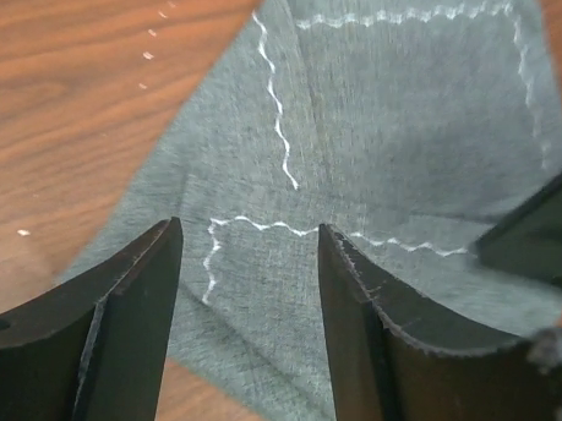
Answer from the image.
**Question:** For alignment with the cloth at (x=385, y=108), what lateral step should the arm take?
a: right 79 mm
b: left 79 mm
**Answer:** a

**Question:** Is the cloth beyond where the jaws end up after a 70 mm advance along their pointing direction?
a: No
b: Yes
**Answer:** b

